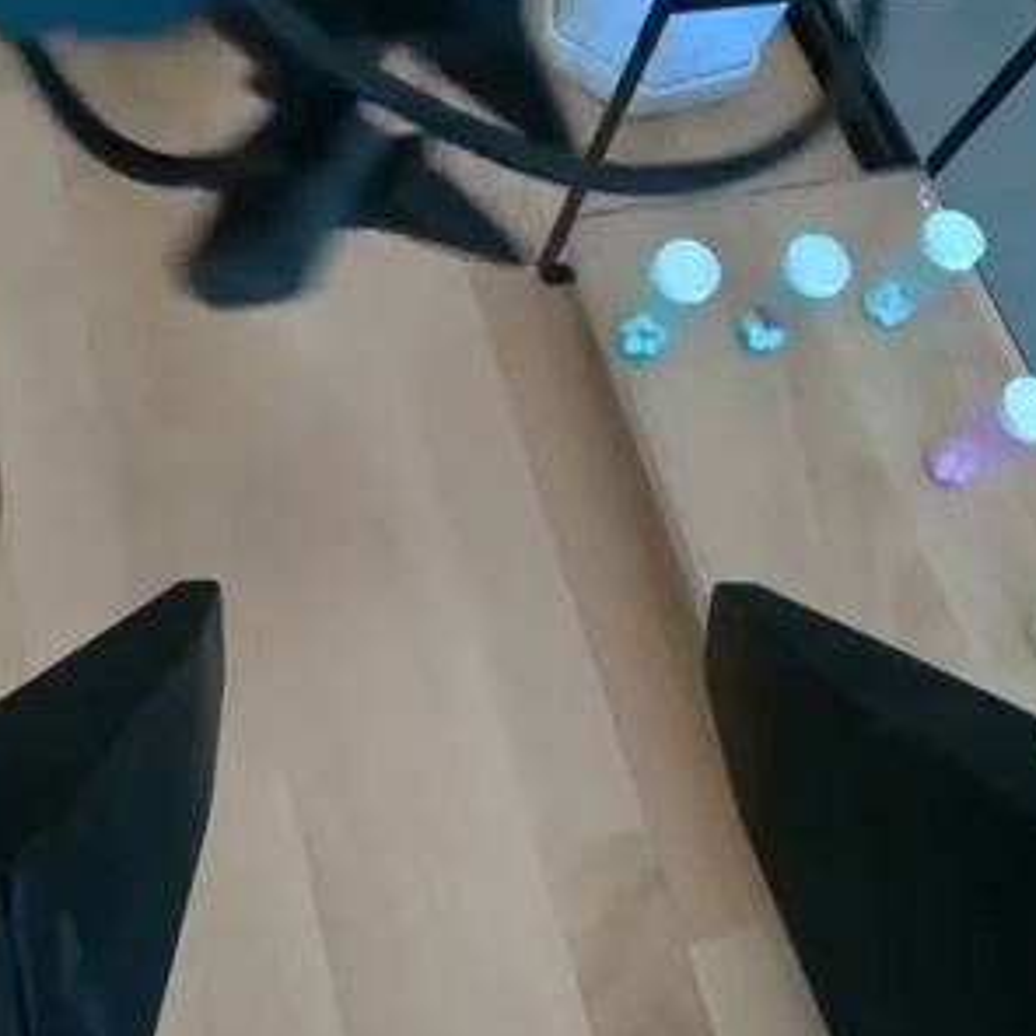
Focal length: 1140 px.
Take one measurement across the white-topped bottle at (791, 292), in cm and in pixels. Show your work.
Actual span ~ 6.2 cm
Opposite edges: (742, 343), (838, 246)
Span in the image = sqrt((838 - 742)**2 + (343 - 246)**2) = 136 px
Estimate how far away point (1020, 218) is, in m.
1.735
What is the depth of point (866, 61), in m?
0.637
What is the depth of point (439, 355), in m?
0.553
